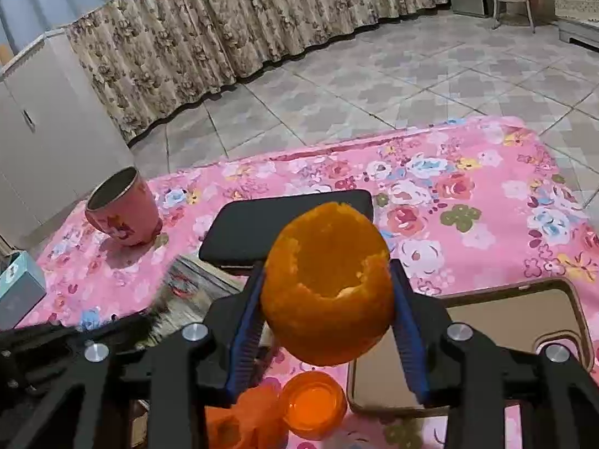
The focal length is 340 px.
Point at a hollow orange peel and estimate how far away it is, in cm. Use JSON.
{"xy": [329, 286], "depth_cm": 9.7}
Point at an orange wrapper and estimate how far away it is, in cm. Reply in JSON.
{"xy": [241, 441], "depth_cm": 14.4}
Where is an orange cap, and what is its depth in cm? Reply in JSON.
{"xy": [316, 405], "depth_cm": 17.0}
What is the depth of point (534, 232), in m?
0.22
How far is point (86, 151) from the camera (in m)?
1.46
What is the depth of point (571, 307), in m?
0.16
